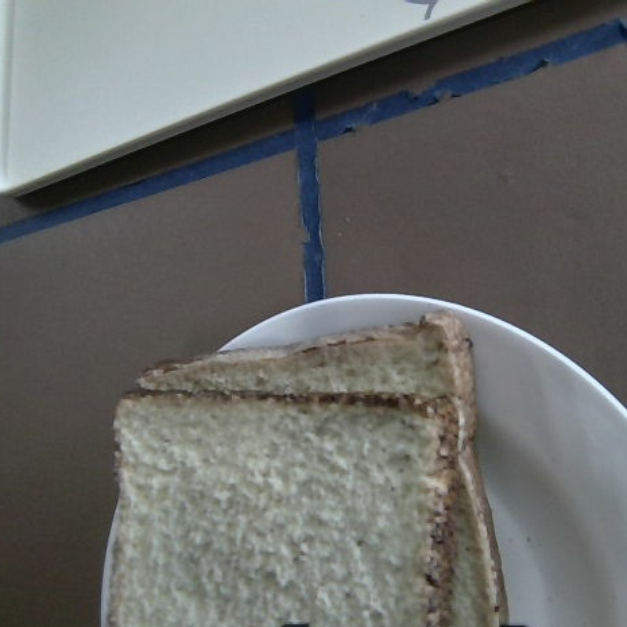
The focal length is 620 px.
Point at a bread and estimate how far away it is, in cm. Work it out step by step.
Location: (271, 511)
Endpoints: (118, 518), (451, 525)
Size in pixels = √((451 − 118)² + (525 − 518)²) = 333 px
Actual size ≈ 10.1 cm
Distance = focal length × actual size ÷ size in pixels = 620 × 10.1 ÷ 333 = 18.8 cm
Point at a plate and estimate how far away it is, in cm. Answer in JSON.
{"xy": [610, 558], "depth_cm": 16.9}
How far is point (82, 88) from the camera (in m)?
0.33
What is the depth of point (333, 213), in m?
0.25
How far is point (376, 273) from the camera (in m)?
0.24
